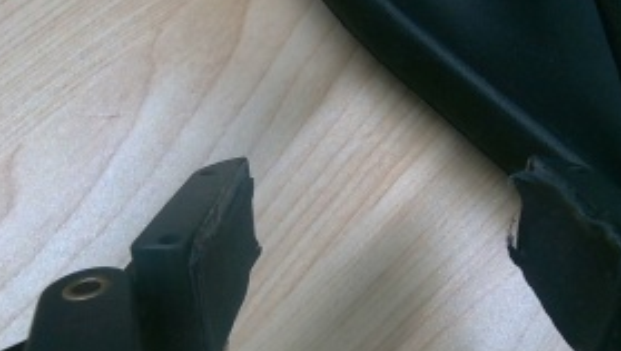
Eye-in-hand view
How far from the camera would you say the point at [268, 272] is? Answer in inches. Just the number.

5.3

How far away from the viewer does the point at [441, 283] sit? Answer in inches. Just the number.

5.2

Let me know the depth of the point at [96, 178]. Answer in inches. Just the number.

5.6

The point at [294, 36] — depth? Answer in inches. Just the number.

6.0

